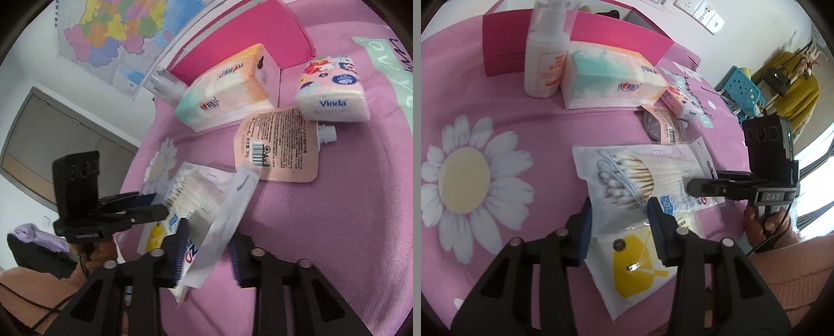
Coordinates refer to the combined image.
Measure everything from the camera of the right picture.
Tell me the distance between the camera and the pink daisy cloth seen at <529, 134>. Roughly is fine. Reply in plain English.
Depth: 0.13 m.

I want to know how far the cotton swab bag seen at <628, 178> is from the camera. Roughly is fine. Reply in plain English.
The depth is 0.13 m.

What's the straight distance from the cotton swab bag seen at <628, 178> over to the pink daisy cloth seen at <529, 134>? Roughly is fine. Reply in plain English.
It comes to 0.10 m.

Now find how far pixel <673, 52> is from pixel <528, 87>. Roughly is fine. Reply in plain English.
Around 0.51 m.

